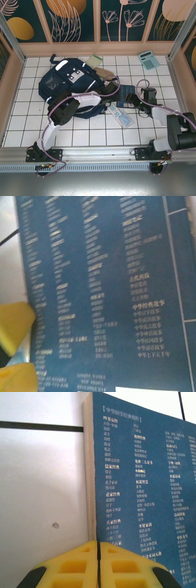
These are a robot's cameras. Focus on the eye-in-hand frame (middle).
In the image from the wrist camera, what shift lines the gripper up on the blue paperback book at (108,281)?
0.3 inches to the left / 0.8 inches up

how far do I still have to push forward to be even with the blue paperback book at (108,281)
Around 1.8 inches

